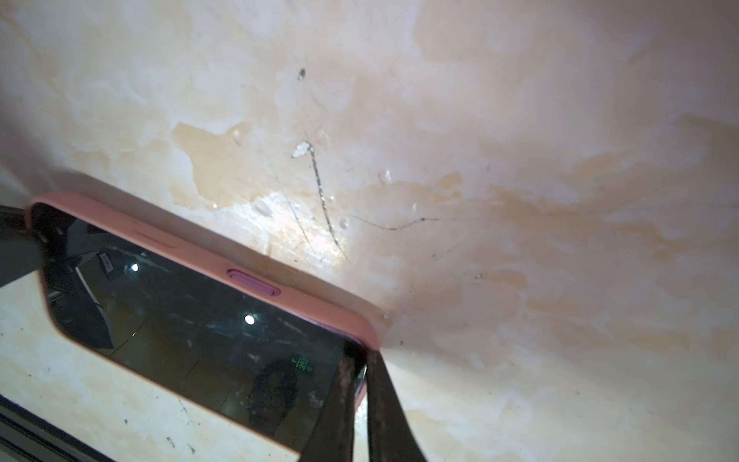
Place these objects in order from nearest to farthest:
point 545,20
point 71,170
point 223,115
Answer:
point 545,20, point 223,115, point 71,170

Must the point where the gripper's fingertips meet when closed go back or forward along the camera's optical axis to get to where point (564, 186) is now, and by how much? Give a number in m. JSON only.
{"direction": "back", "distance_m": 0.020}

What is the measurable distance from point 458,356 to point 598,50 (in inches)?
3.79

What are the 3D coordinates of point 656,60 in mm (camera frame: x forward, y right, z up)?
(63, 72, 36)

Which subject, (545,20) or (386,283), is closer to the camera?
(545,20)

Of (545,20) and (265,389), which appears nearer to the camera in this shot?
(545,20)

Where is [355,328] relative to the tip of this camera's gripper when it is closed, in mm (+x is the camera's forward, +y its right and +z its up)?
(1, 0, 13)

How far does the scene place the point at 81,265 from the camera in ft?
0.35

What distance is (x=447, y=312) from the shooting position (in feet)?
0.31

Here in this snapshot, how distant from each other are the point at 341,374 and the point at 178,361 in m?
0.08

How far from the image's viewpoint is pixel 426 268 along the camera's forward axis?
0.295ft

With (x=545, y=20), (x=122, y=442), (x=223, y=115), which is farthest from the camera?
(x=122, y=442)

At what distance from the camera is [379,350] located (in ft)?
0.32

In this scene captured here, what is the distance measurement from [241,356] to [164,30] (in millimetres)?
113

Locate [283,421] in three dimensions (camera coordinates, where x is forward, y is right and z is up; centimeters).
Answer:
(11.5, -3.3, -8.4)

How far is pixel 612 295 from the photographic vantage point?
80 millimetres

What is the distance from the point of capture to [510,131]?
73 mm

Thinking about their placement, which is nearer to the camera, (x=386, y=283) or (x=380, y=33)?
(x=380, y=33)

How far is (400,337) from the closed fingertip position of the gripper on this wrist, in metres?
0.02

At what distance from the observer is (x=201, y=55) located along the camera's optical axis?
8.4cm

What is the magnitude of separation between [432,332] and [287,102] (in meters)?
0.09

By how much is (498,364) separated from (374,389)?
2.04 inches

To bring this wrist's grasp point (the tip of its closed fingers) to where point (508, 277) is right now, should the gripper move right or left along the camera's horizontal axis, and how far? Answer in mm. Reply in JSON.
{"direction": "right", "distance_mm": 51}

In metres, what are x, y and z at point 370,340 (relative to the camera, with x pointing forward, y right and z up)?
(0.096, 0.005, -0.042)

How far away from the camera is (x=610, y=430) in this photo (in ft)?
0.31

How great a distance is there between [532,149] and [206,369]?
0.477 ft

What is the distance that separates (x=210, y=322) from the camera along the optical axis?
103mm
